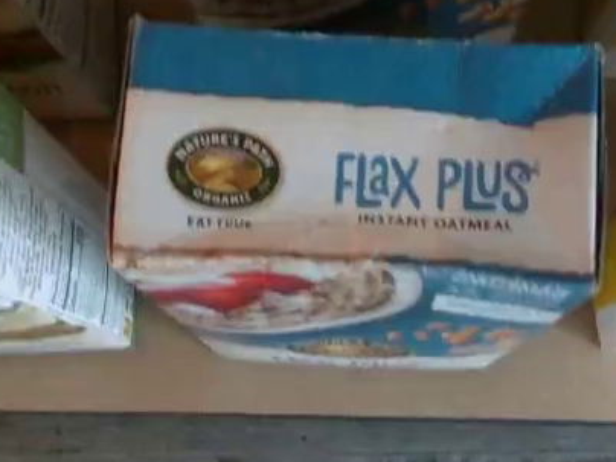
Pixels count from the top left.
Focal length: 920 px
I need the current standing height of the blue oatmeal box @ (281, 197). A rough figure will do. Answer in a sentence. The blue oatmeal box @ (281, 197) rises 20 cm from the shelf.
